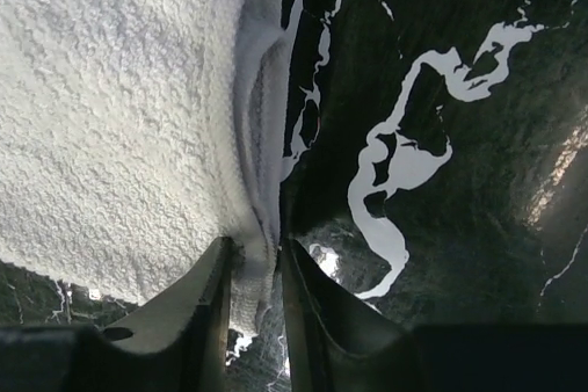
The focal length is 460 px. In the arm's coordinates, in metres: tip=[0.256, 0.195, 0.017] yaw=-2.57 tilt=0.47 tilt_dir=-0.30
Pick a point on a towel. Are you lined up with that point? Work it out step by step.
Towel: at (87, 58)
Where the gripper would land: (255, 249)
Offset right in the image ≈ -0.045 m
Offset up in the image ≈ 0.061 m
Image right, in the arm's axes = (cos(yaw), sin(yaw)) = (cos(-2.57), sin(-2.57)) = (-0.841, -0.541)
Image up, in the arm's axes = (-sin(yaw), cos(yaw)) = (0.541, -0.841)
Move = offset right · image right + offset up · image up = -0.045 · (-0.841, -0.541) + 0.061 · (0.541, -0.841) = (0.071, -0.027) m
New position = tip + move = (0.256, 0.195) + (0.071, -0.027) = (0.327, 0.168) m
Length of the move = √(0.071² + (-0.027)²) = 0.076 m
Lined up (within 0.02 m)? 0.076 ≥ 0.02, so no
